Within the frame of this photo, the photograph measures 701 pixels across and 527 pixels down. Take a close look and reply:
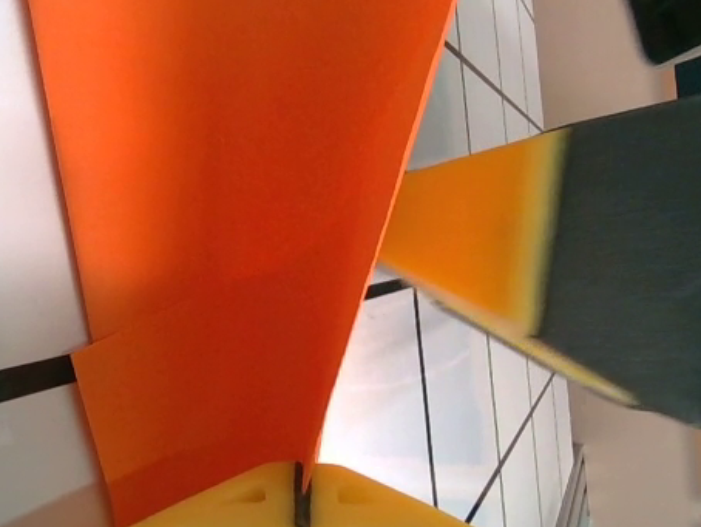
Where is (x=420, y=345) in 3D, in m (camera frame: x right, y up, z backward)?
(0.024, -0.028, -0.214)

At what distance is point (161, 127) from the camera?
3.71 inches

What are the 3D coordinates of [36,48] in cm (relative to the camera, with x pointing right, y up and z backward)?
(-4.3, 3.0, -8.0)

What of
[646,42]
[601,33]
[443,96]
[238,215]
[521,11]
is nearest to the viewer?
[238,215]

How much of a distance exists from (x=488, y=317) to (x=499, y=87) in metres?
0.308

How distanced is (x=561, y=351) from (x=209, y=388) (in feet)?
0.194

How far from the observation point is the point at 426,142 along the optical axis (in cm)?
24.0

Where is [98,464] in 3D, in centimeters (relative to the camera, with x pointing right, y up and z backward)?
(-3.6, -2.9, -8.4)

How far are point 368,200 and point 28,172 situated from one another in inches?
2.08

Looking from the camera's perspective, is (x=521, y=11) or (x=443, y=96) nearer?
(x=443, y=96)

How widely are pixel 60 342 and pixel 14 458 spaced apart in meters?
0.016

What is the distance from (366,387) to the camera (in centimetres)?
17.0

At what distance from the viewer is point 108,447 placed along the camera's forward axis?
85 mm

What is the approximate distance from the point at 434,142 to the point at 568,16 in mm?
433

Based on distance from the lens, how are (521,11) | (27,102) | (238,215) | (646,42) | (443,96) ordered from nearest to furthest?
(27,102)
(238,215)
(646,42)
(443,96)
(521,11)

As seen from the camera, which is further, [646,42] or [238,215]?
[646,42]

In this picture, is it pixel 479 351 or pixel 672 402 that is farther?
pixel 479 351

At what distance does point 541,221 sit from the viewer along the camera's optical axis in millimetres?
106

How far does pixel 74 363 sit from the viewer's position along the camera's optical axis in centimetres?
8.1

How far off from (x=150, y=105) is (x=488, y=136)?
27.9cm

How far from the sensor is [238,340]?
0.330 ft

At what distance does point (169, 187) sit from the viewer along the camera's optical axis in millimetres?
95

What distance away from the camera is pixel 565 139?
4.18 inches
